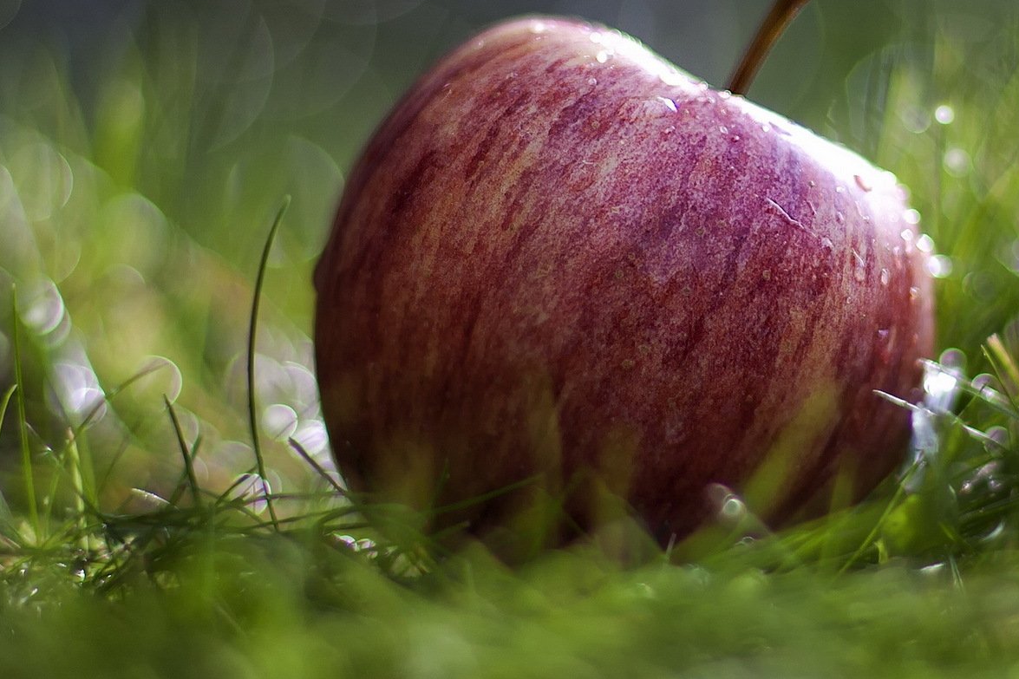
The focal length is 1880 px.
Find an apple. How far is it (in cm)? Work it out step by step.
Location: (615, 293)
Edges: (315, 273), (930, 318)
Apparent size = sqrt((930 - 315)^2 + (318 - 273)^2) = 617 px
True size ≈ 7.4 cm
Depth = focal length * true size / apparent size = 1880 * 7.4 / 617 = 22.5 cm
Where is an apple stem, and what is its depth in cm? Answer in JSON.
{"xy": [781, 13], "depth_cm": 26.2}
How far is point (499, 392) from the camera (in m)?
0.223
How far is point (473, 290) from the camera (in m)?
0.223
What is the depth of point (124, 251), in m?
0.339
